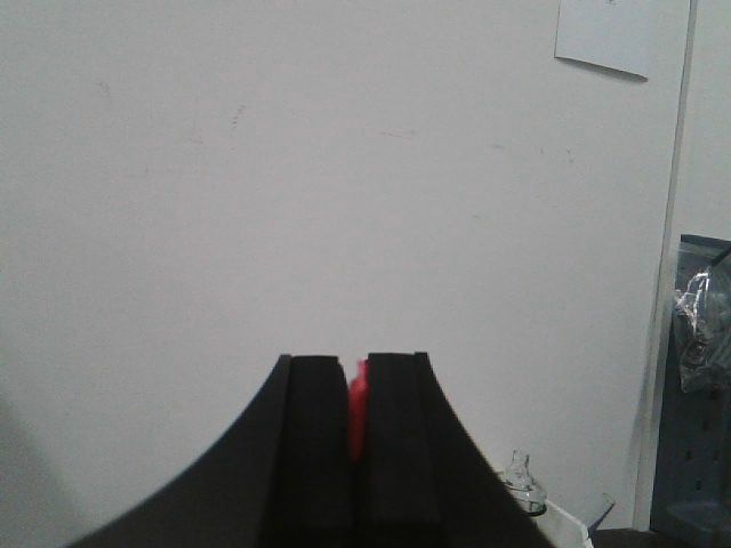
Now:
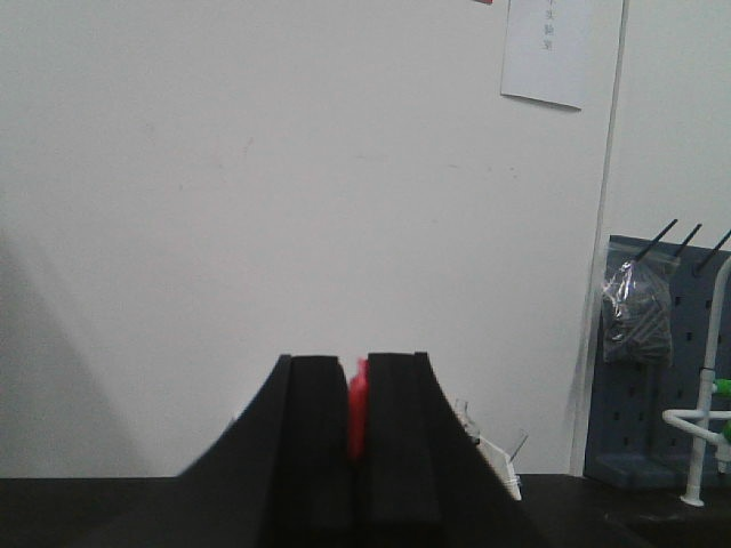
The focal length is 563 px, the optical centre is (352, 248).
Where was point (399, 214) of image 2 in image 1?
[430, 208]
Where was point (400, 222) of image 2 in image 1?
[431, 218]
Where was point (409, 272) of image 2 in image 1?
[442, 282]
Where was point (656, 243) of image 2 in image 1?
out of view
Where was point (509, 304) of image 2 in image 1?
[564, 321]
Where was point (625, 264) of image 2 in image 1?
[700, 270]
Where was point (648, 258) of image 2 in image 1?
[726, 263]
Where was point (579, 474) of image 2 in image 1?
[645, 528]
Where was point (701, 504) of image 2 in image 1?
out of view
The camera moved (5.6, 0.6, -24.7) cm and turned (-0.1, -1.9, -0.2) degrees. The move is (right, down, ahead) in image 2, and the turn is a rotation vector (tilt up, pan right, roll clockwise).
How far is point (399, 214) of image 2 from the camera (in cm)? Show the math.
Same point in image 1: (430, 208)
Lens distortion: small
Corrected for the turn = (430, 208) rotated by (0.1, 1.9, 0.2) degrees = (449, 207)
Parallax in x = 449 − 399 = 50 px
Pixels from centre = 449 − 352 = 97 px
Depth = (focal length × move right − pixels from centre × move ahead) / parallax = (563 × 5.6 − 97 × (-24.7)) / 50 = (3152.8 − (-2395.9)) / 50 = 5548.7 / 50 = 111.0 cm
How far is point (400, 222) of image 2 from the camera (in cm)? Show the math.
Same point in image 1: (431, 218)
Lens distortion: small
Corrected for the turn = (431, 218) rotated by (0.1, 1.9, 0.2) degrees = (450, 217)
Parallax in x = 450 − 400 = 50 px
Pixels from centre = 450 − 352 = 98 px
Depth = (focal length × move right − pixels from centre × move ahead) / parallax = (563 × 5.6 − 98 × (-24.7)) / 50 = (3152.8 − (-2420.6)) / 50 = 5573.4 / 50 = 111.5 cm
